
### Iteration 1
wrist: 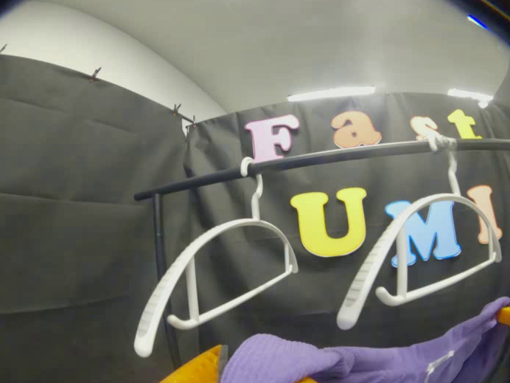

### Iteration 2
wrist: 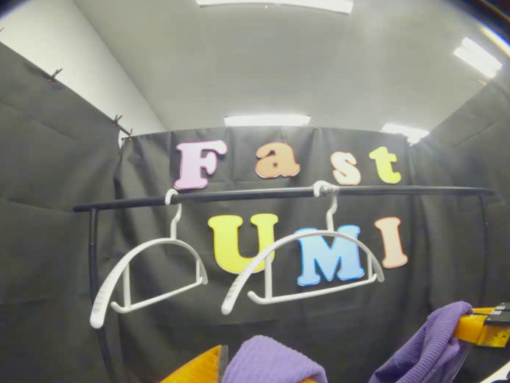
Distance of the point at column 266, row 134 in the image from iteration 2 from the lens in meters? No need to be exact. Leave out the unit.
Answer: 1.37
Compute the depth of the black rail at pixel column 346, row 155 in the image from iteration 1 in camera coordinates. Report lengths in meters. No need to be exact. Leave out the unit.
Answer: 0.29
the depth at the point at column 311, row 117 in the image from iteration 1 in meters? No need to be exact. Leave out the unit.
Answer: 1.18
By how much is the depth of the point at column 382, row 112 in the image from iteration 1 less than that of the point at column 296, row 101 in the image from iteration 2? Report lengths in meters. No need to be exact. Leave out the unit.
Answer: 1.84
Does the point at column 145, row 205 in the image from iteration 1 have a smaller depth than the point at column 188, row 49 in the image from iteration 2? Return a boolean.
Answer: true
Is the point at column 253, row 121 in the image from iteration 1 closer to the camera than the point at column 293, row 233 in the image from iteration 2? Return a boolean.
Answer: false
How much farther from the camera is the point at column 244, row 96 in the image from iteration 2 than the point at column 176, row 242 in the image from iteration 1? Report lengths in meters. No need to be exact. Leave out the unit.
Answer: 1.80
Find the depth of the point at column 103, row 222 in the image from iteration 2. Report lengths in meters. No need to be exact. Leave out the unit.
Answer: 0.99
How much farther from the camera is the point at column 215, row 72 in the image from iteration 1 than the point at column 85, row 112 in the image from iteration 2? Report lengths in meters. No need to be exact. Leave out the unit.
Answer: 1.52
